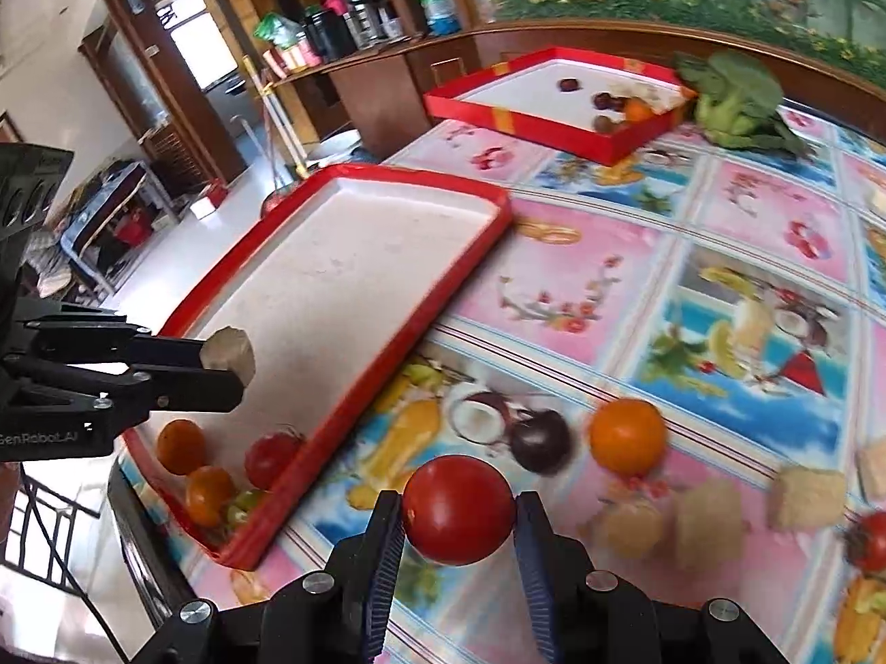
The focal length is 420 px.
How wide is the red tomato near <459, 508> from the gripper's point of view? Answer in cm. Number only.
3.0
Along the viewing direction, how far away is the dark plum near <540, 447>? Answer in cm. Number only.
17.4
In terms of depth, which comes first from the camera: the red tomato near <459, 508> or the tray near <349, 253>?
red tomato
